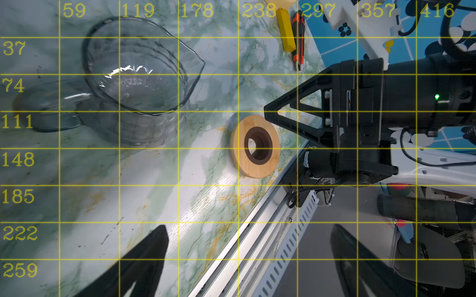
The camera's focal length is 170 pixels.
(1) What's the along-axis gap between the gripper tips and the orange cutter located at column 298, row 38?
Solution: 40.7 cm.
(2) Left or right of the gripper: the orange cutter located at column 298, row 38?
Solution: Should be right.
